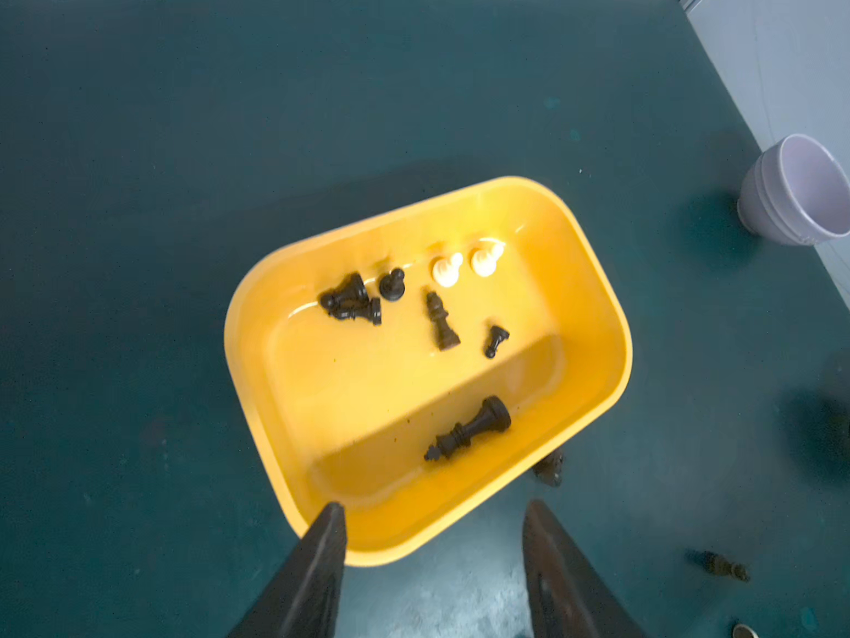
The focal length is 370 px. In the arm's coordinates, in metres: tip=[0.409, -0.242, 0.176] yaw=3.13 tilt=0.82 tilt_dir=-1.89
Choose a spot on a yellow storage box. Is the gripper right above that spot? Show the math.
Yellow storage box: at (366, 387)
Going straight down, the gripper lands at: (358, 478)
Error right in the image ≈ 0.003 m
Error up in the image ≈ 0.054 m
Image right, in the arm's axes = (cos(yaw), sin(yaw)) = (cos(3.13), sin(3.13)) = (-1.000, 0.012)
Image up, in the arm's axes = (-sin(yaw), cos(yaw)) = (-0.012, -1.000)
Move = error right × image right + error up × image up = 0.003 × (-1.000, 0.012) + 0.054 × (-0.012, -1.000) = (-0.004, -0.054) m
Goal = tip + move = (0.409, -0.242) + (-0.004, -0.054) = (0.405, -0.296) m
Distance to move = √((-0.004)² + (-0.054)²) = 0.054 m
Lined up (within 0.02 m)? 0.054 ≥ 0.02, so no
